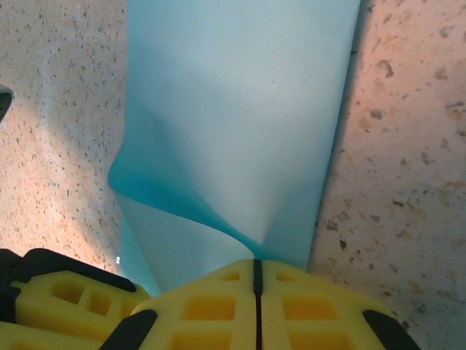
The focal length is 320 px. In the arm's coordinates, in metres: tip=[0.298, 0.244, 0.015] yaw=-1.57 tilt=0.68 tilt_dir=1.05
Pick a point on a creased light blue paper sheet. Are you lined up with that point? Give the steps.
Creased light blue paper sheet: at (239, 46)
Going straight down, the gripper lands at: (273, 266)
Error right in the image ≈ -0.011 m
Error up in the image ≈ 0.068 m
Image right, in the arm's axes = (cos(yaw), sin(yaw)) = (cos(-1.57), sin(-1.57)) = (0.001, -1.000)
Image up, in the arm's axes = (-sin(yaw), cos(yaw)) = (1.000, 0.001)
Move = error right · image right + error up · image up = -0.011 · (0.001, -1.000) + 0.068 · (1.000, 0.001) = (0.068, 0.011) m
New position = tip + move = (0.298, 0.244) + (0.068, 0.011) = (0.366, 0.255) m
Length of the move = √(0.068² + 0.011²) = 0.069 m
Lined up (within 0.02 m)? 0.069 ≥ 0.02, so no
